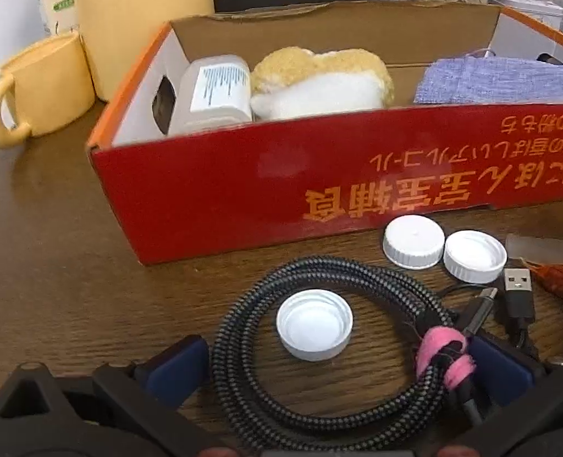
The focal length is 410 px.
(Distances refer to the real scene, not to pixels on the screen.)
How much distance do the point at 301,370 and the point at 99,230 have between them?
150 mm

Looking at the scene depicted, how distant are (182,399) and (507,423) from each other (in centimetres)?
9.6

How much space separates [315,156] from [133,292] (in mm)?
109

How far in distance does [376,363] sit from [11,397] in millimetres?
127

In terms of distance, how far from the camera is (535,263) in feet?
0.549

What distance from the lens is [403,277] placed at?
161 millimetres

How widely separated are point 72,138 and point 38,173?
0.167 feet

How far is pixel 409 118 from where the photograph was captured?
0.157 meters

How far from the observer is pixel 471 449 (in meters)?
0.057

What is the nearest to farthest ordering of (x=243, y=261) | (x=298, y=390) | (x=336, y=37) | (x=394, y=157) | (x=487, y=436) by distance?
(x=487, y=436) → (x=298, y=390) → (x=394, y=157) → (x=243, y=261) → (x=336, y=37)

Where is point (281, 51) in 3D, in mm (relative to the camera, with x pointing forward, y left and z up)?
(270, 3, 123)

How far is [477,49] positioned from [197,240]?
34.6 cm

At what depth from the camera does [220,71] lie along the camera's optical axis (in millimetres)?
212

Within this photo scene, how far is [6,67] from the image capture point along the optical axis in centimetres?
33.1

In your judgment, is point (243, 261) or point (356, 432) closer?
point (356, 432)

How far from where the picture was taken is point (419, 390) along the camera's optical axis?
123mm

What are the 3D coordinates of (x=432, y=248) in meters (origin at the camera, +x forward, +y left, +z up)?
(0.179, -0.069, -0.009)

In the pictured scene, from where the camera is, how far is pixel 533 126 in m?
0.165

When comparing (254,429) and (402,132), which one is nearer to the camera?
(254,429)

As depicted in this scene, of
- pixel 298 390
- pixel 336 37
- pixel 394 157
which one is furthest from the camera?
pixel 336 37

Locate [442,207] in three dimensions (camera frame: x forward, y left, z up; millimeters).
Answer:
(197, -81, 11)

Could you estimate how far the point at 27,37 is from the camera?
0.531m

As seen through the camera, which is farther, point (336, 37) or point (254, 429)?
point (336, 37)
